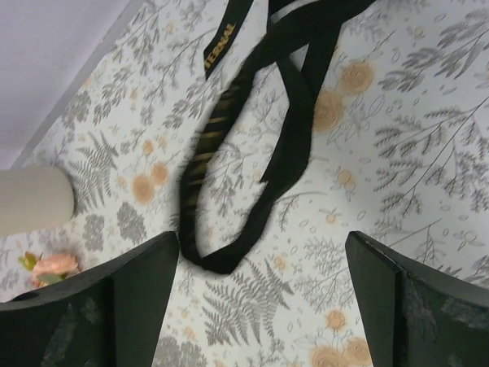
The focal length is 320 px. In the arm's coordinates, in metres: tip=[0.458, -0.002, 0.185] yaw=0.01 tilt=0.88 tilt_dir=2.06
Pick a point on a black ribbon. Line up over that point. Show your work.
Black ribbon: at (285, 155)
Going straight down, the gripper lands at: (351, 199)
Offset right in the image: about -0.067 m
Offset up in the image: about 0.042 m
Image right, in the arm's axes = (cos(yaw), sin(yaw)) = (cos(0.01), sin(0.01)) = (1.000, 0.010)
Image up, in the arm's axes = (-sin(yaw), cos(yaw)) = (-0.010, 1.000)
Move = offset right * image right + offset up * image up = -0.067 * (1.000, 0.010) + 0.042 * (-0.010, 1.000) = (-0.067, 0.041) m
Target = tip + move = (0.458, -0.002) + (-0.067, 0.041) = (0.391, 0.039) m
Length of the move = sqrt((-0.067)^2 + 0.041^2) = 0.079 m
Lined up before the move (within 0.02 m)? 0.079 >= 0.02, so no
